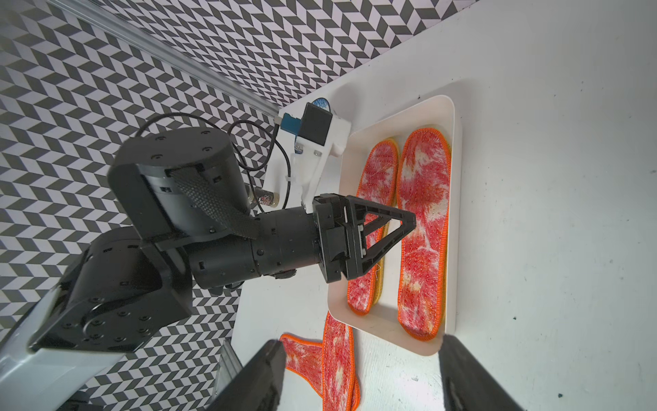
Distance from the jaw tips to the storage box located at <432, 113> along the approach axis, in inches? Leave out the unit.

10.1

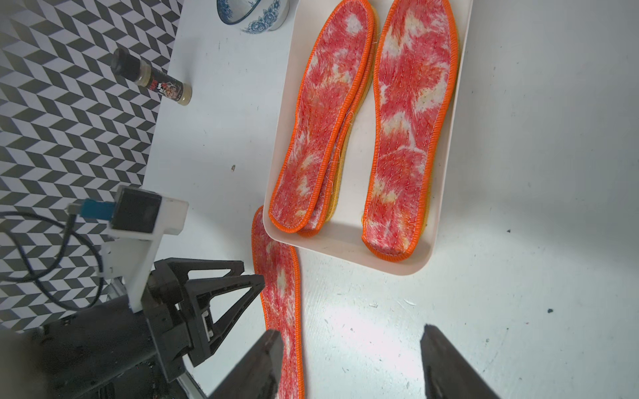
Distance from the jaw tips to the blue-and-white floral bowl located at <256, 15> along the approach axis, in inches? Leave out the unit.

11.9

